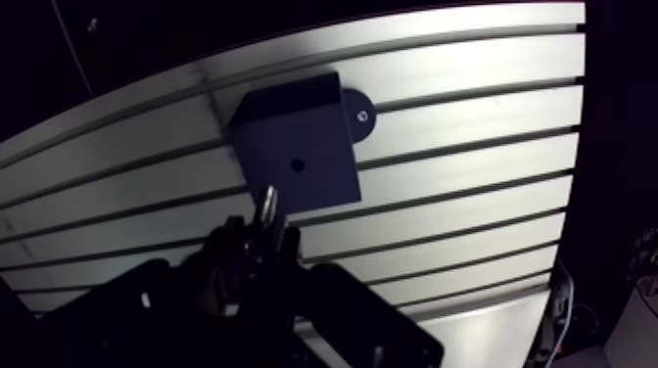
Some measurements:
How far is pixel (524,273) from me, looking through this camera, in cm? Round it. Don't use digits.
Forty-one centimetres.
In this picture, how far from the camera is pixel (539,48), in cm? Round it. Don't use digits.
Twenty-six centimetres.
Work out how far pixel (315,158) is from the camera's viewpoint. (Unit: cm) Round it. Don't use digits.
Twenty-four centimetres.
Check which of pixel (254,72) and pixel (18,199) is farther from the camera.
Pixel (18,199).
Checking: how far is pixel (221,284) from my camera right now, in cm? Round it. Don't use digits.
Fourteen centimetres.
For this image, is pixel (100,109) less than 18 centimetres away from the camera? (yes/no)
No.
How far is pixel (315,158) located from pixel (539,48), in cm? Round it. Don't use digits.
Twenty-one centimetres.
